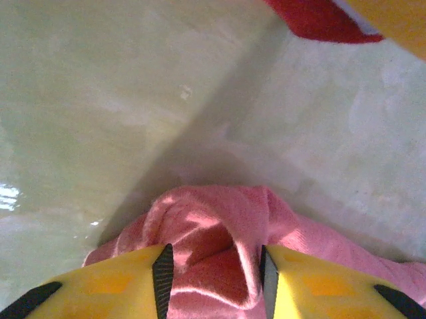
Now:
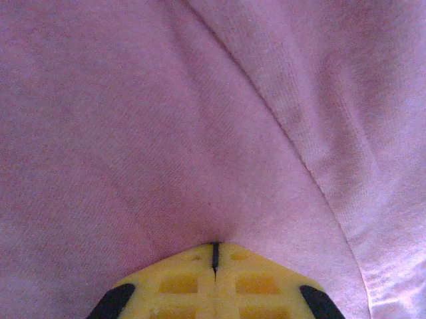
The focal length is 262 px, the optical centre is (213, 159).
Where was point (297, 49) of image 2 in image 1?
out of view
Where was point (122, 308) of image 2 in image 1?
on the gripper
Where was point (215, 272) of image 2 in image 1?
on the gripper
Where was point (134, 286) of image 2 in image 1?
on the gripper
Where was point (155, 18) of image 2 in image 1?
out of view
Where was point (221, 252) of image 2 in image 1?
on the gripper
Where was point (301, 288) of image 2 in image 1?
on the gripper
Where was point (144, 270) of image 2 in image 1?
on the gripper
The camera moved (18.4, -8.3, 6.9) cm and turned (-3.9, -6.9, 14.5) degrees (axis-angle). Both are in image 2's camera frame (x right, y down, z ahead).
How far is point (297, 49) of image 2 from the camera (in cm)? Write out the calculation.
Match in image 1: out of view, so can't triangulate
Depth by eye ~ 7.6 cm
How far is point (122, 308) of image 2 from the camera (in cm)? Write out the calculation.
Match in image 1: it moves with the camera, so can't triangulate
Depth by eye ~ 5.5 cm
